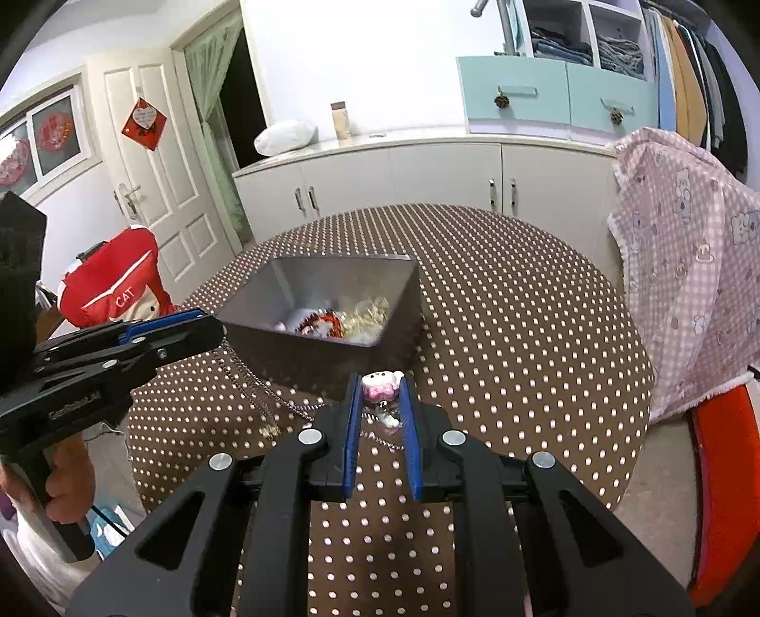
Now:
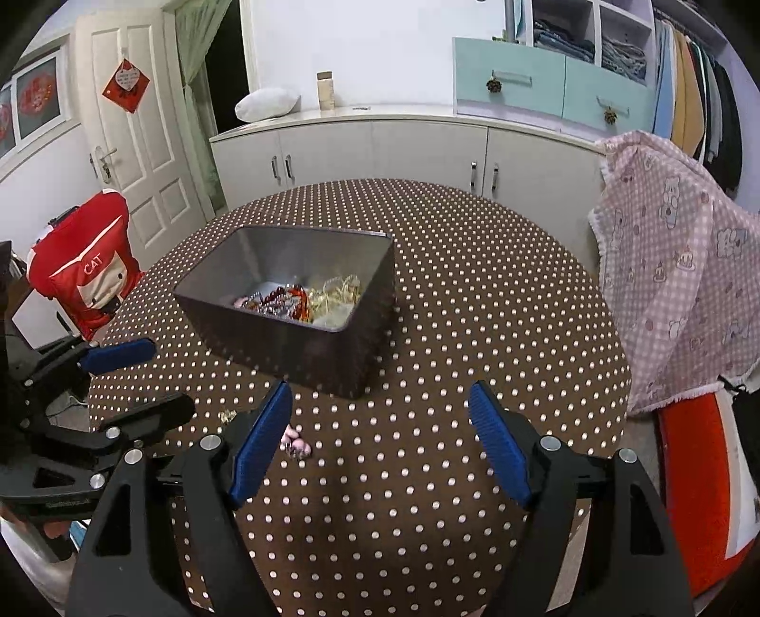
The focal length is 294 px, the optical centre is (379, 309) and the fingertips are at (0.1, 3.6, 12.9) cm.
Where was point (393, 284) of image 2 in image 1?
[420, 304]
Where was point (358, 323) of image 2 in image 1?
[390, 341]
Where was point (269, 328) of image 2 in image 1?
[307, 349]
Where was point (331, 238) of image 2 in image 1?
[359, 265]
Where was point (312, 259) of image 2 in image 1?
[342, 285]
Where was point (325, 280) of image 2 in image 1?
[355, 304]
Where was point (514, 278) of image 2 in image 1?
[534, 289]
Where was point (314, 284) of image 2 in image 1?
[346, 308]
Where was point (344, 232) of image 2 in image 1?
[371, 258]
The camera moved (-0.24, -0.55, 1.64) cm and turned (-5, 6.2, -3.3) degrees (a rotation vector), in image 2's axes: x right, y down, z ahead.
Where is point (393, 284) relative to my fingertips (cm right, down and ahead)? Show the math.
Match in image 1: (420, 304)
Lens distortion: small
Corrected for the turn = (420, 304) rotated by (5, -6.2, 3.3) degrees = (389, 280)
Shift in x = 389 − 393 = -4 px, too small to triangulate
Estimated depth ≈ 21.4 cm
Right of the camera = (x − centre x) × depth ÷ focal length = (393 − 379) × 21.4 ÷ 294 = 1.0 cm
Down from the camera = (y − centre y) × depth ÷ focal length = (284 − 309) × 21.4 ÷ 294 = -1.8 cm
Offset = (right, down, depth) − fingertips = (1.0, -1.8, 21.4) − (0.1, 3.6, 12.9) = (0.9, -5.4, 8.5) cm
Between the fingers? no
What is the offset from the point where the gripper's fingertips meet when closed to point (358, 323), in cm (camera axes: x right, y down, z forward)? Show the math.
Match in image 1: (390, 341)
Lens distortion: small
Corrected for the turn = (390, 341) rotated by (5, -6.2, 3.3) degrees = (357, 315)
Shift in y = 315 − 323 = -8 px, too small to triangulate
Estimated depth ≈ 15.7 cm
Right of the camera = (x − centre x) × depth ÷ focal length = (358 − 379) × 15.7 ÷ 294 = -1.1 cm
Down from the camera = (y − centre y) × depth ÷ focal length = (323 − 309) × 15.7 ÷ 294 = 0.7 cm
Offset = (right, down, depth) − fingertips = (-1.1, 0.7, 15.7) − (0.1, 3.6, 12.9) = (-1.2, -2.9, 2.8) cm
Between the fingers? no
